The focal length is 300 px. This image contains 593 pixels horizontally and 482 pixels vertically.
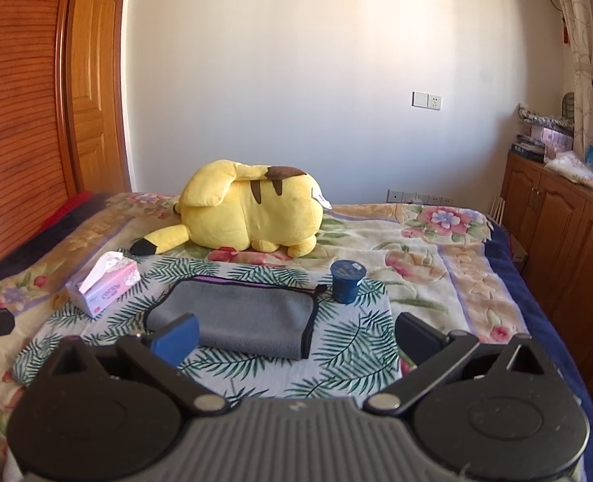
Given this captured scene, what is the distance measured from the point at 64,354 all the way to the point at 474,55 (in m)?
1.88

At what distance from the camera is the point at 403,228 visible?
88.0cm

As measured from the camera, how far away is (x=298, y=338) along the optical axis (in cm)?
43.7

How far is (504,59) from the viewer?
1.15 meters

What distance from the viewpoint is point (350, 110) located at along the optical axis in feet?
4.90

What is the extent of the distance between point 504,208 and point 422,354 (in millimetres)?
1828

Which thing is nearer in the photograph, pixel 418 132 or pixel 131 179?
pixel 418 132

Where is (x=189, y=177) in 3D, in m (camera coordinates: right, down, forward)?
(-0.699, -0.412, 1.824)

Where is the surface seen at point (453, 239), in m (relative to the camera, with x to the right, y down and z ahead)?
(0.474, -0.005, 0.810)

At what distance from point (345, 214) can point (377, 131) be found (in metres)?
0.83

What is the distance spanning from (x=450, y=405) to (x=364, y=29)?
1.71 m

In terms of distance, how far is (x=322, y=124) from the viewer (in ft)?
5.09

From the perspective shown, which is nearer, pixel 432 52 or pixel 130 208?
pixel 130 208

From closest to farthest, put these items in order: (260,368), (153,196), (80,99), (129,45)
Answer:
(260,368) → (153,196) → (80,99) → (129,45)

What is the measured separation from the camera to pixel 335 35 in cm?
130.4

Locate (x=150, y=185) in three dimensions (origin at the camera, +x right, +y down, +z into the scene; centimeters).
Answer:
(-102.7, -39.5, 188.8)

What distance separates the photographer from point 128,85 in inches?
61.09

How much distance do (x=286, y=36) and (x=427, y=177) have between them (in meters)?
1.12

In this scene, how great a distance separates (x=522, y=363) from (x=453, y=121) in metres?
1.72

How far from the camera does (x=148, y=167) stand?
1827mm

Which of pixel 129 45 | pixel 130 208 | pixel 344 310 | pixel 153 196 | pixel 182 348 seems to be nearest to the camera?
pixel 182 348

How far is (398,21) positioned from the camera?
3.945ft
